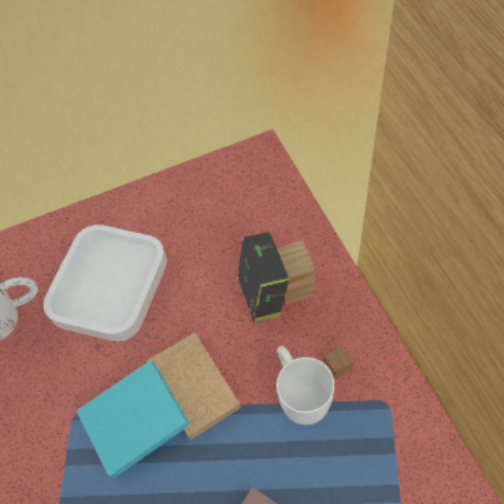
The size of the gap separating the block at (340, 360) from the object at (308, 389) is 16mm.
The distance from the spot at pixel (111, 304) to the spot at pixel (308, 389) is 314mm.
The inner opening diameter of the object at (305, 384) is 69mm.
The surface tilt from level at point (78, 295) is 0°.
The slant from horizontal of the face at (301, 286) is 90°.
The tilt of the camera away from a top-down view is 31°.
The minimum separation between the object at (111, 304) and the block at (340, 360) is 268mm.
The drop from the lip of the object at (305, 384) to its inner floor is 66mm.
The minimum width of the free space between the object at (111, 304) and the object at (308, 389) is 208mm.
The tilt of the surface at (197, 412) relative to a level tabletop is 0°.
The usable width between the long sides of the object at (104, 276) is 122mm.
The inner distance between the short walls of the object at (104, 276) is 148mm.
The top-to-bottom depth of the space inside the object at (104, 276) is 19mm.
